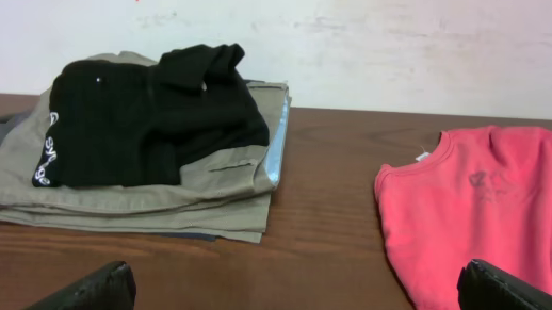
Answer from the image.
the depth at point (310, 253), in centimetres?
Approximately 32.2 centimetres.
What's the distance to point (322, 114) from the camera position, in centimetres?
The camera is 58.6 centimetres from point (322, 114).
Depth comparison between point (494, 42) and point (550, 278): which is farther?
Point (494, 42) is the more distant one.
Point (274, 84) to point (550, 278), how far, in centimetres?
36.4 centimetres or so.
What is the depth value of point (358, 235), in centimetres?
It's 34.3 centimetres away.
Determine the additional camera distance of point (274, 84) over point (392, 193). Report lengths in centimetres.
by 8.6 centimetres
